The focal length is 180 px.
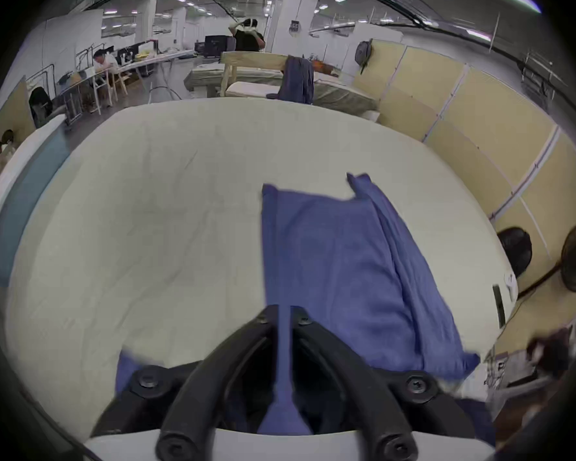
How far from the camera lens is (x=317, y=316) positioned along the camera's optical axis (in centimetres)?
23.2

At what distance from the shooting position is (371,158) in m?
0.539

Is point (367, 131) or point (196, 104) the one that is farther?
point (367, 131)

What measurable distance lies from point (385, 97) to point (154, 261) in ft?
9.044

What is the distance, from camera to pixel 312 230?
317 millimetres

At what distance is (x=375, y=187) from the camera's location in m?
0.433

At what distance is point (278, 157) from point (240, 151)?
0.094 metres

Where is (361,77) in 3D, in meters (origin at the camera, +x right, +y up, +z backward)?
(1.184, 2.436, -2.112)

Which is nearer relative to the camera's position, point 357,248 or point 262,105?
point 357,248

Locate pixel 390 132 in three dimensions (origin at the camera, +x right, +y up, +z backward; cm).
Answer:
(57.2, 54.4, -83.1)

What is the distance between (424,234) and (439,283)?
133 millimetres

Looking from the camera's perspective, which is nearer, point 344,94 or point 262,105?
point 262,105

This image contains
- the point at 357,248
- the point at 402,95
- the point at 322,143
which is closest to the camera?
the point at 357,248

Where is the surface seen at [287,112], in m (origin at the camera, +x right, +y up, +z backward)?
(-0.002, 0.464, -0.632)

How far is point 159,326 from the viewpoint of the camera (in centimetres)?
18.1

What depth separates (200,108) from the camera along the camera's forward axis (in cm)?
55.1

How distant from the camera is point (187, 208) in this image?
0.292 m

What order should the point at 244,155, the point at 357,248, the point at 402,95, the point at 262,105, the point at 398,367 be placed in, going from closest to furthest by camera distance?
the point at 398,367 → the point at 357,248 → the point at 244,155 → the point at 262,105 → the point at 402,95

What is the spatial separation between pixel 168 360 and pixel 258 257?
194 mm

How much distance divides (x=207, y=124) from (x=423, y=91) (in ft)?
6.986

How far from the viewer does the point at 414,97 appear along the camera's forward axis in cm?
133.1

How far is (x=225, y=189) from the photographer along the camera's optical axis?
334 millimetres

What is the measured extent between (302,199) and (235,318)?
0.245 meters
